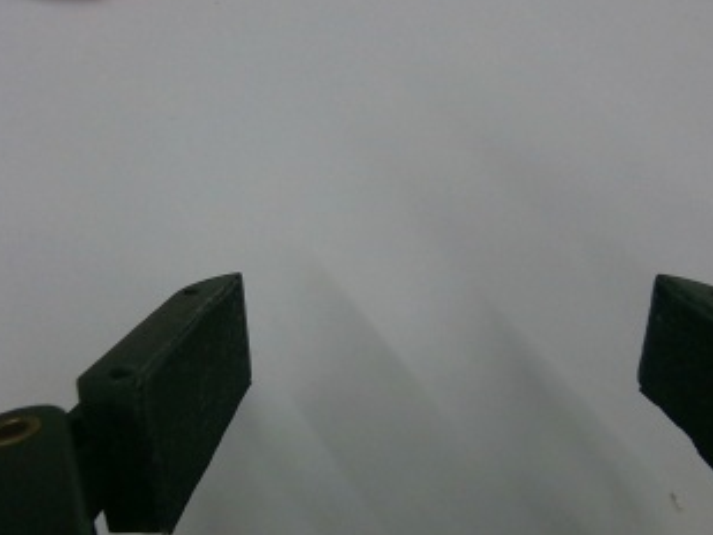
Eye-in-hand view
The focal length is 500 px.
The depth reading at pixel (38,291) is 12.8 cm.
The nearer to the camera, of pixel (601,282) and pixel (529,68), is pixel (601,282).
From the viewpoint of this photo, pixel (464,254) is 13.7 cm away.
